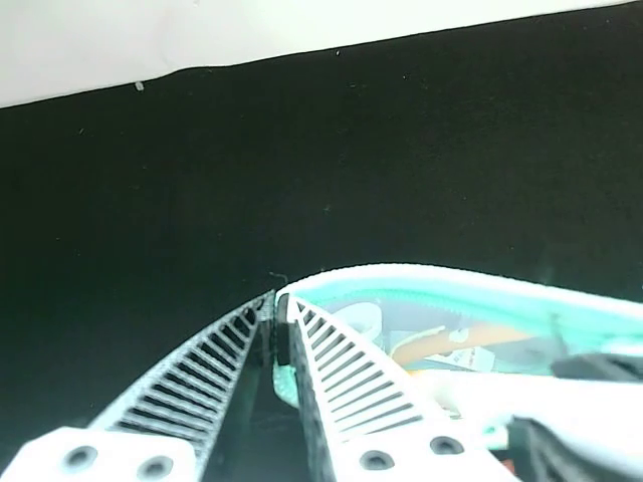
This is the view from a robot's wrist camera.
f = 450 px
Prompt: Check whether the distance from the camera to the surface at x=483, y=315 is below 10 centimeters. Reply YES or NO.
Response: NO.

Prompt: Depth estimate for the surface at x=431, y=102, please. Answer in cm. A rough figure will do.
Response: 27 centimeters.

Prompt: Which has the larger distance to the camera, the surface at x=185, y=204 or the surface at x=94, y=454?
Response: The surface at x=185, y=204.

